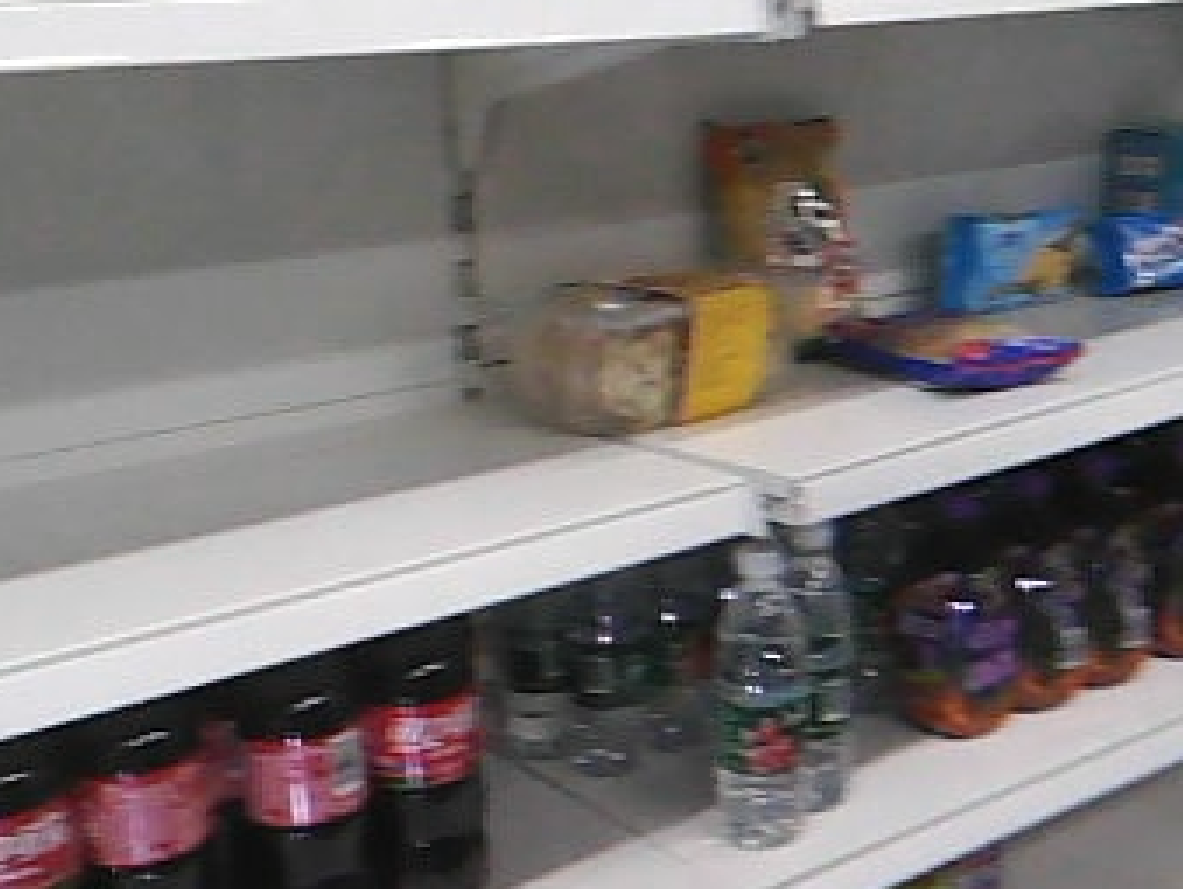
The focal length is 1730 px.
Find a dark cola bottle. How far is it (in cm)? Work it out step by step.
Position in the image: (425, 740)
Edges: (371, 773), (479, 766)
Span in pixels = √((479 - 371)² + (773 - 766)²) = 108 px
Physical span ≈ 7.1 cm
Distance = focal length · physical span / span in pixels = 1730 · 7.1 / 108 = 113.7 cm
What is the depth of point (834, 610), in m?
1.27
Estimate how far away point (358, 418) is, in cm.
128.5
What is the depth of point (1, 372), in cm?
111.2
